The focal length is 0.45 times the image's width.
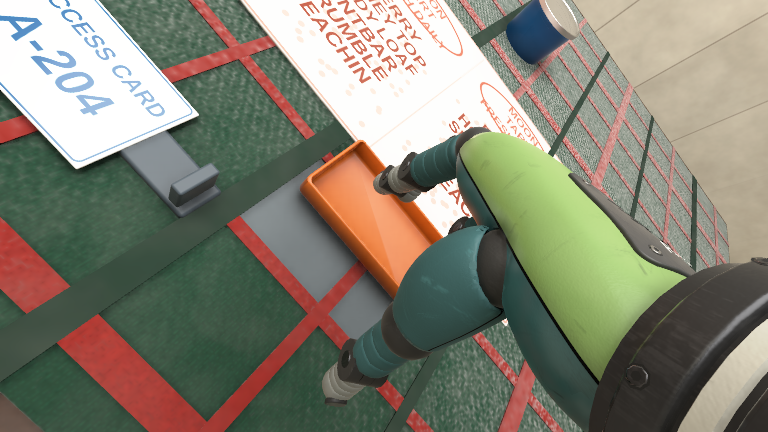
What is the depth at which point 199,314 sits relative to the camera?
243mm

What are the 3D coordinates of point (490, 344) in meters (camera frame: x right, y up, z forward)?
(0.112, -0.135, 0.378)

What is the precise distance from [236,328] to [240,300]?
0.064ft

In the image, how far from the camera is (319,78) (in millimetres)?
368

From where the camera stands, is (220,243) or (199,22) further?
(199,22)

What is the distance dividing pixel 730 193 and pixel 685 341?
2.152 meters

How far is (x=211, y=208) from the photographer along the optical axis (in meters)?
0.269

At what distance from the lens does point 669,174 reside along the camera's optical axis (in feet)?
3.013

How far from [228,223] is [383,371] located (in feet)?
0.611

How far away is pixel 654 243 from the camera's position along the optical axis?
8.3 cm

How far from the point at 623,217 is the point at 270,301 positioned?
0.242 meters

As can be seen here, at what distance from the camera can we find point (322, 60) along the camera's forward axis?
379 mm

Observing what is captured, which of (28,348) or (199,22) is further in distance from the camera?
(199,22)

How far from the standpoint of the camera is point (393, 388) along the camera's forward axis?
0.987ft

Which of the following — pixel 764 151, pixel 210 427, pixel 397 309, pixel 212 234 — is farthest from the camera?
pixel 764 151

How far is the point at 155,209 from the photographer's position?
250mm

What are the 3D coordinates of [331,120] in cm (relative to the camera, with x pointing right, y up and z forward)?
(-5.3, 9.7, 36.4)

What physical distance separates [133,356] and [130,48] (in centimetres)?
22.2

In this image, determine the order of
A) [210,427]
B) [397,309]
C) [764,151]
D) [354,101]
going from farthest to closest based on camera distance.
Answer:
[764,151] → [354,101] → [210,427] → [397,309]

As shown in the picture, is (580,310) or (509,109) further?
(509,109)

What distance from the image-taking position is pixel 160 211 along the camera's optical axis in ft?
0.824

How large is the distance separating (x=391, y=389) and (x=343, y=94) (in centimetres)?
28.9

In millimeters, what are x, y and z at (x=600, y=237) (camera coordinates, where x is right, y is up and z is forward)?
(49, -5, 80)
